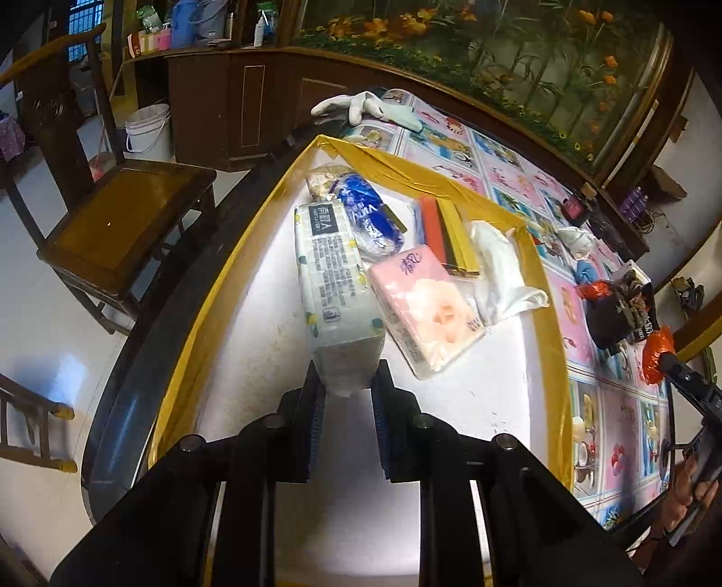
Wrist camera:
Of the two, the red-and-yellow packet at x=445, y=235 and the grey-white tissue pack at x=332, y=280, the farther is the red-and-yellow packet.
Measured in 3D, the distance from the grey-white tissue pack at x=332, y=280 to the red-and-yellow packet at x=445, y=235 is 15.2 cm.
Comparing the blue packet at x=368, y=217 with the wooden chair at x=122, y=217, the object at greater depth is the wooden chair.
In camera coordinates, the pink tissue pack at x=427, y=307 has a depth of 16.1 cm.
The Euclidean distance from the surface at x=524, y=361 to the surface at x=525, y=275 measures 8.1 cm.
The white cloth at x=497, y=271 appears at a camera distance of 21.0 cm.
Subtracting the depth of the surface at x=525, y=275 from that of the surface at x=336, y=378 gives -11.4 cm.
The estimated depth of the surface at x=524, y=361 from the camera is 19.0 cm.
